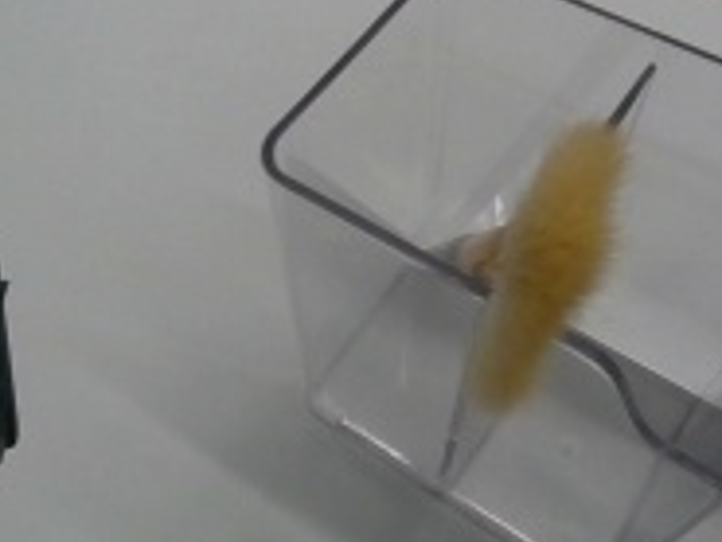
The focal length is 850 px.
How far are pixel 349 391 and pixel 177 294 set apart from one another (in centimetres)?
6.4

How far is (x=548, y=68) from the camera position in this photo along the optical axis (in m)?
0.17

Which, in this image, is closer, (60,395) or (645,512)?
(645,512)

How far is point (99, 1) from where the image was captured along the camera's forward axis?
0.984ft

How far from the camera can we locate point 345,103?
0.15 meters

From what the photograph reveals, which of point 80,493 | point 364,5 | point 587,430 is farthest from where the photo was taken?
point 364,5

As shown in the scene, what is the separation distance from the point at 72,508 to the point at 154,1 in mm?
182

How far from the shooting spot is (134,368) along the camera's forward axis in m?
0.23

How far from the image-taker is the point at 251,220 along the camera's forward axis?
25.1cm

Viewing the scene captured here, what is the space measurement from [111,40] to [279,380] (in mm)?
143

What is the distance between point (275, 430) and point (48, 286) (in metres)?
0.08

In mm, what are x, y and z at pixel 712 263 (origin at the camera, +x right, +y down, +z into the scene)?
(74, -2, 184)

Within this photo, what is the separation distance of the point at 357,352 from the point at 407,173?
42mm

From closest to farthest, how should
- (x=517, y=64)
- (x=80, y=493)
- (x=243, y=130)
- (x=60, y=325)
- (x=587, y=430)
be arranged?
1. (x=587, y=430)
2. (x=517, y=64)
3. (x=80, y=493)
4. (x=60, y=325)
5. (x=243, y=130)

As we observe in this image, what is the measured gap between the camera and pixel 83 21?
11.63 inches

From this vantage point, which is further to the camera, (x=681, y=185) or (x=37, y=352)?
(x=37, y=352)

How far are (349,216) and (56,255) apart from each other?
0.15 m

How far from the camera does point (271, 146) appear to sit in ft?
0.45

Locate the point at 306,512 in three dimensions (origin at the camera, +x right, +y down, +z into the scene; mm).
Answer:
(-14, 59, 206)

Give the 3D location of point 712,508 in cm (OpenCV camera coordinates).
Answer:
(5.2, 3.5, 12.9)

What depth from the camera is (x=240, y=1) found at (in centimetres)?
29.9

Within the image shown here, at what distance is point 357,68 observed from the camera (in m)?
0.15

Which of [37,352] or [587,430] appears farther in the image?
[37,352]
